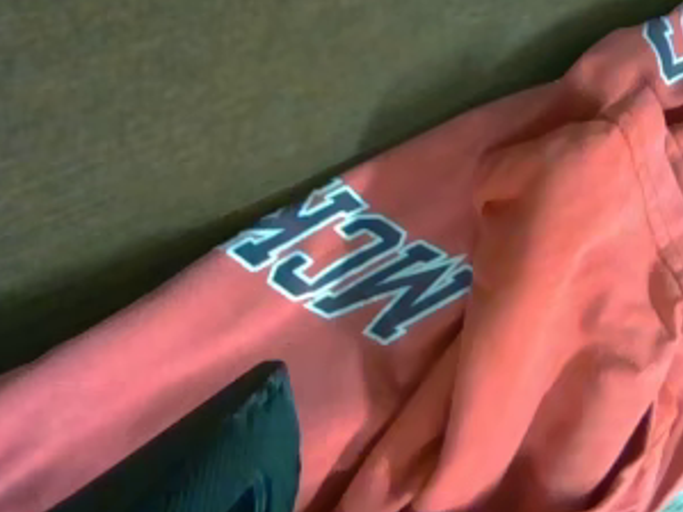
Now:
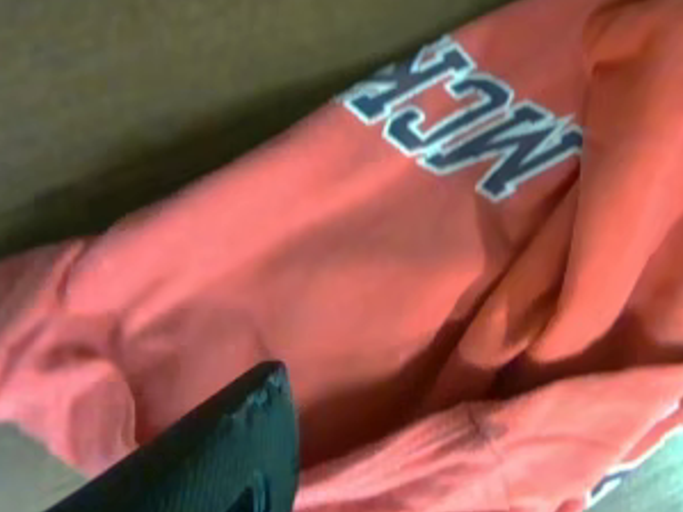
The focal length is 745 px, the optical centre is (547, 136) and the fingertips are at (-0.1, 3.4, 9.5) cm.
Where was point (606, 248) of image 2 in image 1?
[491, 394]
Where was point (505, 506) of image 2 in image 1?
out of view
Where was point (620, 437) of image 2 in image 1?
out of view
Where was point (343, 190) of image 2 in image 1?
[224, 341]
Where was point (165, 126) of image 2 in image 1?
[40, 284]
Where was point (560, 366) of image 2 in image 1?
out of view
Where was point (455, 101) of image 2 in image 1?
[345, 243]
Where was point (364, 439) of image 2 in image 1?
out of view
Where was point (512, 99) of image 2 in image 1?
[405, 239]
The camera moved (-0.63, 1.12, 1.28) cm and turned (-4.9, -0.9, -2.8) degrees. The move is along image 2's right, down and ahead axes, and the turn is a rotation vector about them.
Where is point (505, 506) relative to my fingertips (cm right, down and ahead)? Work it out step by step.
Same point in image 1: out of view, so can't triangulate
Depth by eye ≈ 25.3 cm
Right of the camera = (x − centre x) × depth ÷ focal length = (505 − 547) × 25.3 ÷ 745 = -1.4 cm
Down from the camera = (y − centre y) × depth ÷ focal length = (506 − 136) × 25.3 ÷ 745 = 12.6 cm
From the fingertips = (right, down, depth) − fingertips = (-1.4, 12.6, 25.3) − (-0.1, 3.4, 9.5) = (-1.3, 9.2, 15.8) cm
Between the fingers? no
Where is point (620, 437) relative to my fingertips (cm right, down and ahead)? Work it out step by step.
Same point in image 1: out of view, so can't triangulate
Depth by eye ≈ 25.9 cm
Right of the camera = (x − centre x) × depth ÷ focal length = (620 − 547) × 25.9 ÷ 745 = 2.5 cm
Down from the camera = (y − centre y) × depth ÷ focal length = (437 − 136) × 25.9 ÷ 745 = 10.5 cm
From the fingertips = (right, down, depth) − fingertips = (2.5, 10.5, 25.9) − (-0.1, 3.4, 9.5) = (2.6, 7.1, 16.4) cm
Between the fingers? no
